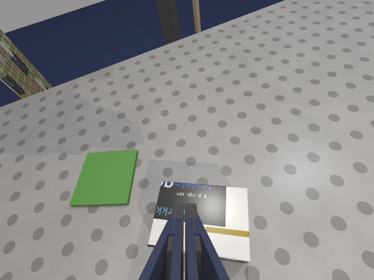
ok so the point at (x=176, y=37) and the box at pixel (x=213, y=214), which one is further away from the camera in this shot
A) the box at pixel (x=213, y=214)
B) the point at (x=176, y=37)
B
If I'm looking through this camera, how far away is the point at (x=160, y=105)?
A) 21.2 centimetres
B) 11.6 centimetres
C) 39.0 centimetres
C
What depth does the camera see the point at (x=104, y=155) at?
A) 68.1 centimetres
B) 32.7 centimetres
B
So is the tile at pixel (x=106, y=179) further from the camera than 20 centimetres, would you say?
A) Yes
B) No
A
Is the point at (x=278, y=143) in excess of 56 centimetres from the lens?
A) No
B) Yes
A
